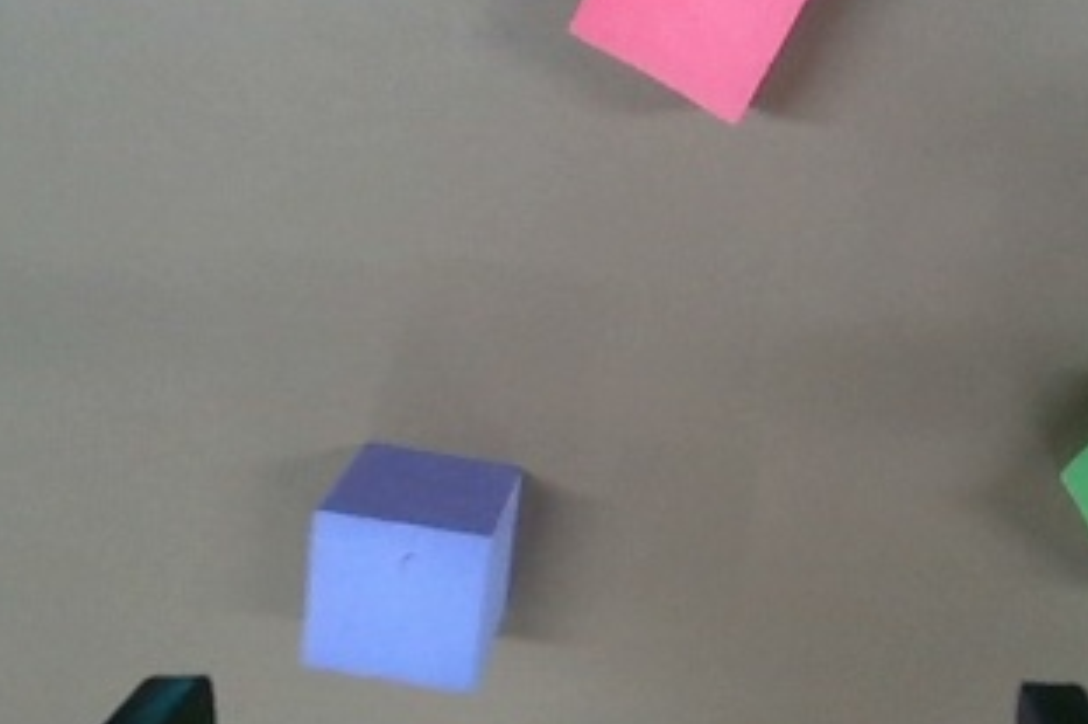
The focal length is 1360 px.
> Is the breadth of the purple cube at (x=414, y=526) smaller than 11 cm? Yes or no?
Yes
